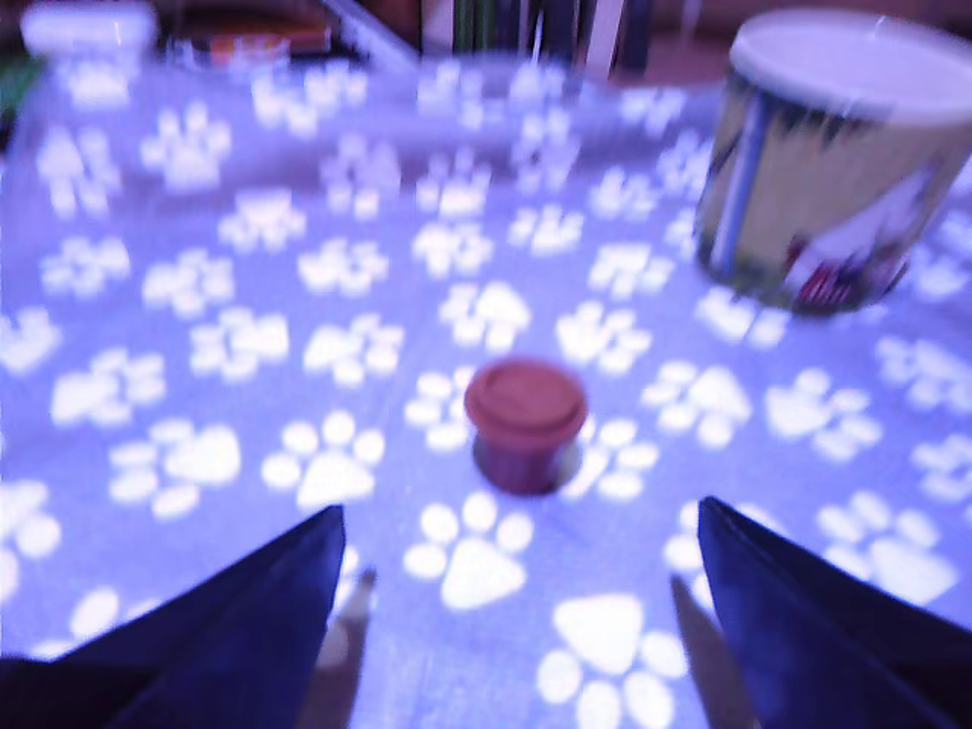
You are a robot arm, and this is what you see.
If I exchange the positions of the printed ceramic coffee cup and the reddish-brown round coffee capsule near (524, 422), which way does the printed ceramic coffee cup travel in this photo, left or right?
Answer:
left
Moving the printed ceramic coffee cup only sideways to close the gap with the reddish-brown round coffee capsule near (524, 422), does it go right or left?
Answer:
left
